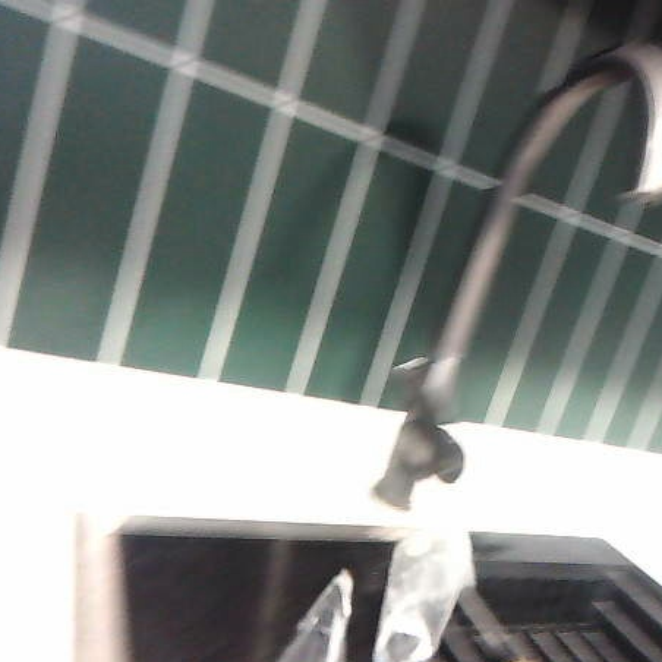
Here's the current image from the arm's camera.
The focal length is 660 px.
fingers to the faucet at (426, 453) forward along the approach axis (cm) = 35.3
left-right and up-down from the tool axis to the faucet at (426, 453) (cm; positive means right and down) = (0.5, 24.2)
